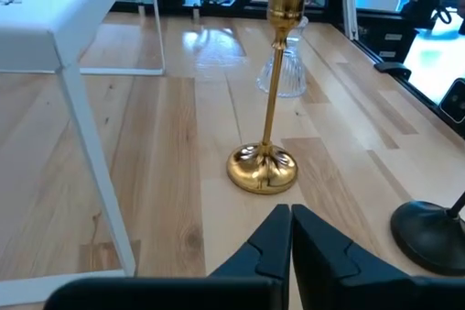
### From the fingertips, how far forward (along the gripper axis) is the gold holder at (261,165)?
About 15.6 cm.

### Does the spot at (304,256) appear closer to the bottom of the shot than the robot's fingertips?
Yep.

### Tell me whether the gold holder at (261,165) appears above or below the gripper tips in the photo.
Above.

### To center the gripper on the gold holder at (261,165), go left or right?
Left.

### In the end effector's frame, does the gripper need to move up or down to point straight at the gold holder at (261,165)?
Down.

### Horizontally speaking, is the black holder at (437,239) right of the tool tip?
Yep.

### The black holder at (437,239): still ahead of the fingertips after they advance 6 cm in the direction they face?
Yep.

